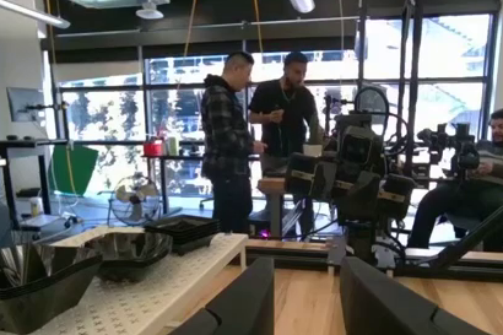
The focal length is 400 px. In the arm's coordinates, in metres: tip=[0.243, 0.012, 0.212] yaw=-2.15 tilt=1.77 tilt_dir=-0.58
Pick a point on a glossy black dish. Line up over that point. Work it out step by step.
Glossy black dish: at (5, 291)
Spot straight below the gripper: below the picture
Offset right in the picture: about -0.174 m
Offset up in the picture: about 0.119 m
Picture right, in the arm's axes = (cos(yaw), sin(yaw)) = (cos(-2.15), sin(-2.15)) = (-0.547, -0.837)
Picture up, in the arm's axes = (-sin(yaw), cos(yaw)) = (0.837, -0.547)
Move = offset right * picture right + offset up * picture up = -0.174 * (-0.547, -0.837) + 0.119 * (0.837, -0.547) = (0.195, 0.081) m
Target = tip + move = (0.243, 0.012) + (0.195, 0.081) = (0.438, 0.093) m
Length of the move = sqrt(0.195^2 + 0.081^2) = 0.211 m
Lined up to begin with (within 0.02 m)? 0.211 >= 0.02, so no
